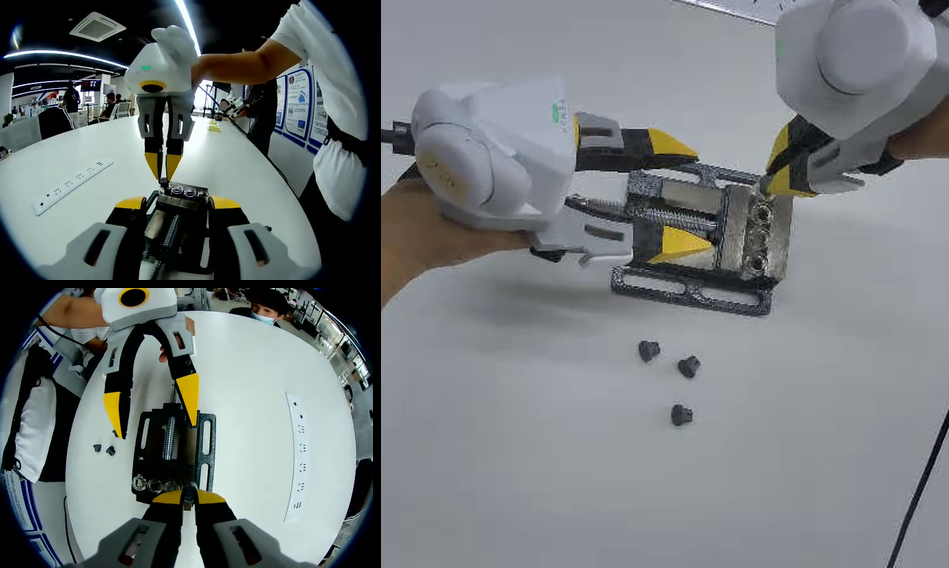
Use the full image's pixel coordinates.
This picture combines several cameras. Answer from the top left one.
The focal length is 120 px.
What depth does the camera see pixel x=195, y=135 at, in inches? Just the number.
30
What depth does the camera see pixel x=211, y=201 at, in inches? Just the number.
4
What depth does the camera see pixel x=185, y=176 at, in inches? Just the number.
13
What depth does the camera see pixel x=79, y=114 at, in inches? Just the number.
84
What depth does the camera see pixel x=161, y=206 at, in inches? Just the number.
7
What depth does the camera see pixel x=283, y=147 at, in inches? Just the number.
67
